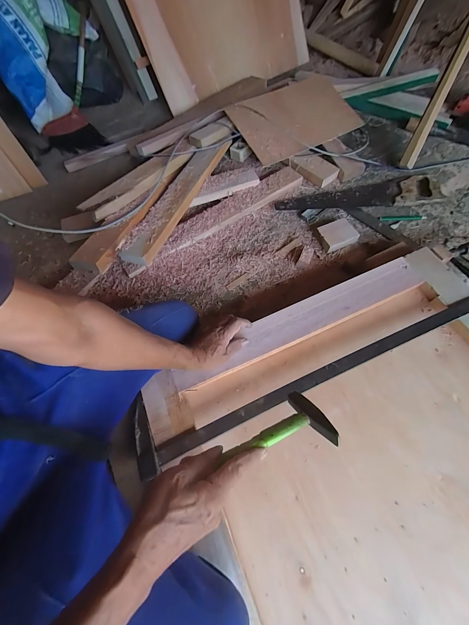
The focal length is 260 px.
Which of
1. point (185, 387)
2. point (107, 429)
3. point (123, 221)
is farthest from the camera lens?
point (123, 221)

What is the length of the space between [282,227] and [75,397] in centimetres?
69.3

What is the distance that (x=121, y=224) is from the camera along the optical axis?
656 millimetres

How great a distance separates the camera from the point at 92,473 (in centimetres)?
34.7

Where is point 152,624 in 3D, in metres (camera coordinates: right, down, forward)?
(-0.087, 0.331, 0.272)

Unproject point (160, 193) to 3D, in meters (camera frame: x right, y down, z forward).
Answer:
(-0.231, -0.370, 0.786)

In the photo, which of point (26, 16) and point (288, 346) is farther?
point (26, 16)

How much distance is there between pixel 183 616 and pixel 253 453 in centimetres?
18.7

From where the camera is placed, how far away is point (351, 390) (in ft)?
1.710

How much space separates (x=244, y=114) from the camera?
2.886 feet

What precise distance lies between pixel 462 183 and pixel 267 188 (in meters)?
0.646

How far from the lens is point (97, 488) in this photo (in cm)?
34.2

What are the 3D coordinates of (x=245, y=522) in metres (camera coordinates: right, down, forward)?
(0.019, 0.358, 0.438)

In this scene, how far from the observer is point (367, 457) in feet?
1.542

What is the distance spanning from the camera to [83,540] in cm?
30.3

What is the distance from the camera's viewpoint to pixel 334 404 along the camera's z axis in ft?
1.673

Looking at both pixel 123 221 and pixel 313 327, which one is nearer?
pixel 313 327

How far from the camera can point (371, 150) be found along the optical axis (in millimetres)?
923

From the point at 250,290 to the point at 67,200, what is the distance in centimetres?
81.4

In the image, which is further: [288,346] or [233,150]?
[233,150]

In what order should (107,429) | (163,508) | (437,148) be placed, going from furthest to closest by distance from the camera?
(437,148), (107,429), (163,508)

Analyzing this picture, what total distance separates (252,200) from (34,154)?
0.929 m

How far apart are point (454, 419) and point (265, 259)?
0.543 metres
